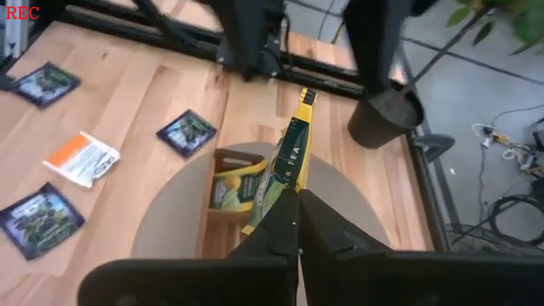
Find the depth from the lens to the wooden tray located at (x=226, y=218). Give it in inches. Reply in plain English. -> The camera is separated from the wooden tray located at (x=226, y=218) by 14.3 inches.
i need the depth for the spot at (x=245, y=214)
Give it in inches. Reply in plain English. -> The spot at (x=245, y=214) appears at a camera distance of 13.9 inches.
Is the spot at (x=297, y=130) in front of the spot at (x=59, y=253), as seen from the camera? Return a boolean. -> True
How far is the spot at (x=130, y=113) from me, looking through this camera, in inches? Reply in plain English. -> The spot at (x=130, y=113) appears at a camera distance of 17.4 inches.
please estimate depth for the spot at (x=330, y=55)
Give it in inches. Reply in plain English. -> From the lens, the spot at (x=330, y=55) is about 26.6 inches away.
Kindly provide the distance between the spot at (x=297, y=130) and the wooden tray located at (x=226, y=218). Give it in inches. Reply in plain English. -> distance from the spot at (x=297, y=130) to the wooden tray located at (x=226, y=218) is roughly 10.5 inches
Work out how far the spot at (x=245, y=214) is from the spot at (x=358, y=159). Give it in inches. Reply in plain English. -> The 3D distance between the spot at (x=245, y=214) and the spot at (x=358, y=159) comes to 10.7 inches.
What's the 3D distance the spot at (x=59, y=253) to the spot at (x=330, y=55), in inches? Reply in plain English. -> Taking depth into account, the spot at (x=59, y=253) and the spot at (x=330, y=55) are 25.3 inches apart.
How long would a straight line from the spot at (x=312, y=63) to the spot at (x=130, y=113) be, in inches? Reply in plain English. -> The real-world distance between the spot at (x=312, y=63) and the spot at (x=130, y=113) is approximately 15.2 inches.
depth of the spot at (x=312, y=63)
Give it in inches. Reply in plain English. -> The camera sees the spot at (x=312, y=63) at a depth of 24.1 inches.
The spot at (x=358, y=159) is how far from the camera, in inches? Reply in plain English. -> The spot at (x=358, y=159) appears at a camera distance of 20.6 inches.
